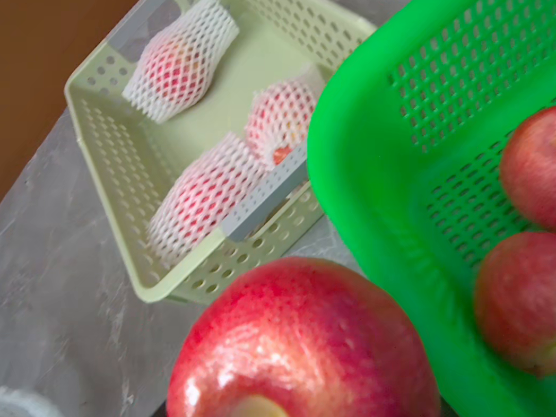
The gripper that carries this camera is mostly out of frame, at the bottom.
Prompt: What lateral offset separates the green basket at (357,187) from the gripper's fingertips? Tell me briefly.
Response: About 2.6 cm to the right, I think.

Prompt: What's the distance to the green basket at (357,187) from the camera position? Answer in a sentence.
Response: I'd say 18.4 cm.

Prompt: In the gripper's frame, what's the up/down move from the current aim to the green basket at (357,187)? Answer in a sentence.
Response: Jog 1.6 cm up.

